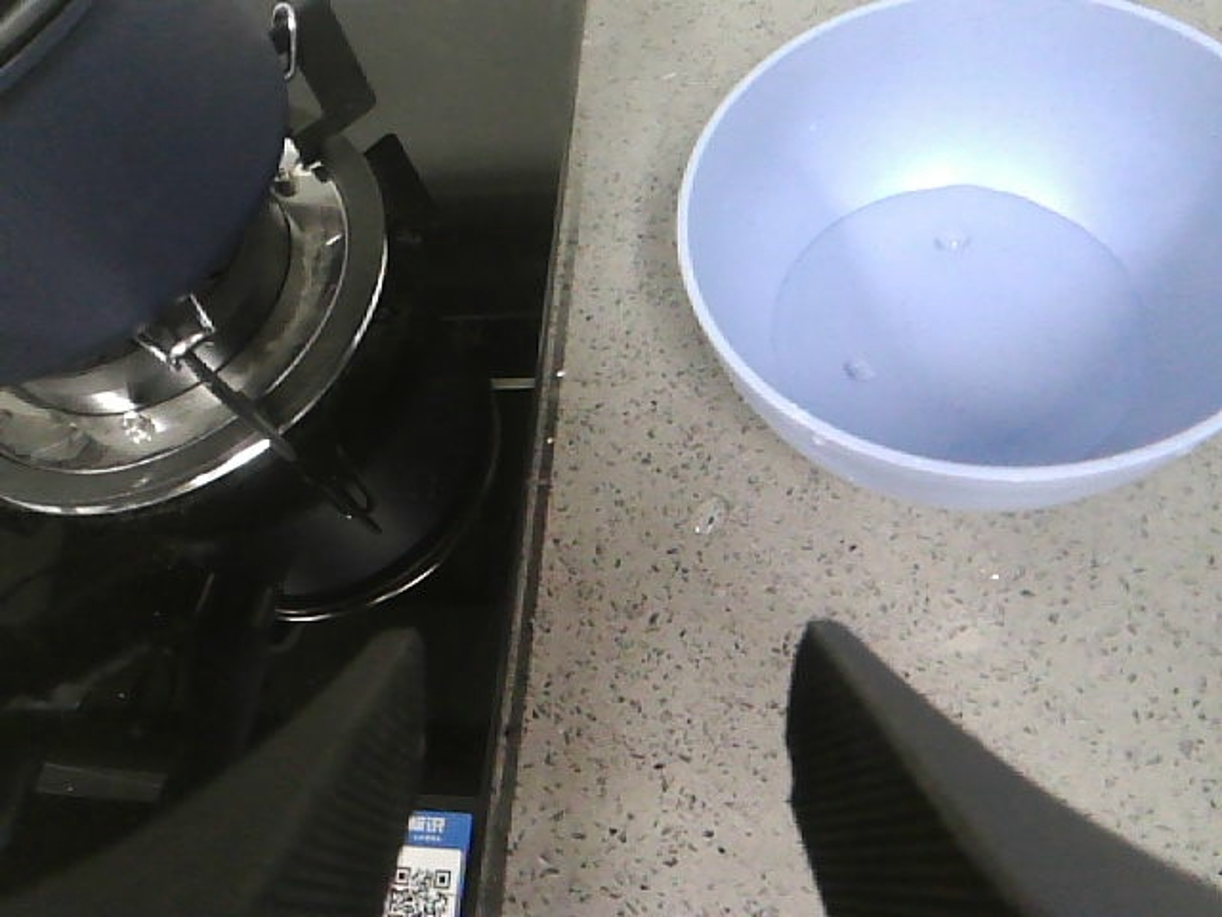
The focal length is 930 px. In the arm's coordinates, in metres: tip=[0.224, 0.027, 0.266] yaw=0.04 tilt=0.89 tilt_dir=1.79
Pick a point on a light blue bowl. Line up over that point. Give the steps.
Light blue bowl: pixel (953, 249)
Going straight down, the gripper lands at: (745, 830)
Offset right in the picture ≈ 0.082 m
Offset up in the picture ≈ 0.163 m
Picture right, in the arm's axes = (cos(yaw), sin(yaw)) = (cos(0.04), sin(0.04)) = (0.999, 0.040)
Picture up, in the arm's axes = (-sin(yaw), cos(yaw)) = (-0.040, 0.999)
Move = offset right × picture right + offset up × picture up = 0.082 × (0.999, 0.040) + 0.163 × (-0.040, 0.999) = (0.075, 0.166) m
Goal = tip + move = (0.224, 0.027) + (0.075, 0.166) = (0.299, 0.193) m
Length of the move = √(0.075² + 0.166²) = 0.182 m
Lined up already (within 0.02 m)? 0.182 ≥ 0.02, so no
